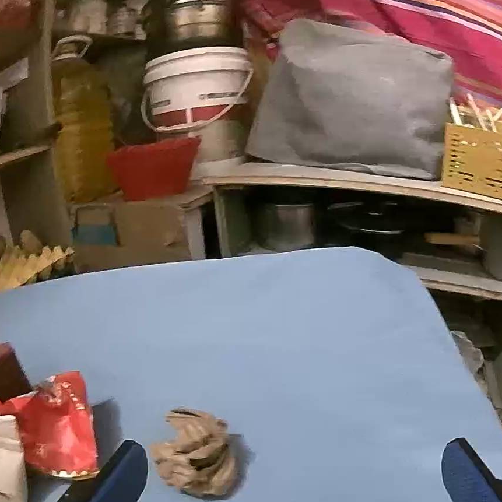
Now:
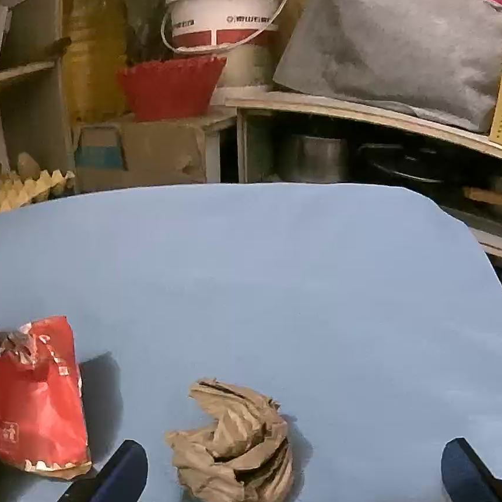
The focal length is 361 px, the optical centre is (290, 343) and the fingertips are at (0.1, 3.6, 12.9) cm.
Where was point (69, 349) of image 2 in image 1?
[83, 393]
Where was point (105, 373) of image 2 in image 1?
[109, 413]
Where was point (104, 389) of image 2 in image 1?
[108, 423]
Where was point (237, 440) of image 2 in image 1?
[191, 441]
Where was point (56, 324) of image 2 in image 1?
[73, 376]
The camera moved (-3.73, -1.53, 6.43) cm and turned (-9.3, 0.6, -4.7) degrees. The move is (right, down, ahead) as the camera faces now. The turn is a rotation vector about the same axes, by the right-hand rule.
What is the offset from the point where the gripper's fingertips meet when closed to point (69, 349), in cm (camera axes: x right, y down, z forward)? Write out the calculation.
In image 1: (83, 393)
Lens distortion: too large to triangulate
Depth ≈ 14.2 cm
Right of the camera ≈ -10.0 cm
Down from the camera ≈ 0.3 cm
Offset = (right, down, depth) - fingertips = (-10.0, 0.3, 14.2) - (0.1, 3.6, 12.9) = (-10.1, -3.3, 1.3) cm
Between the fingers? no
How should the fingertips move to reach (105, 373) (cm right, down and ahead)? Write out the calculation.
In image 1: (109, 413)
Lens distortion: too large to triangulate
Depth ≈ 17.3 cm
Right of the camera ≈ -9.8 cm
Down from the camera ≈ 1.6 cm
Offset = (right, down, depth) - fingertips = (-9.8, 1.6, 17.3) - (0.1, 3.6, 12.9) = (-9.9, -2.0, 4.4) cm
Between the fingers? no
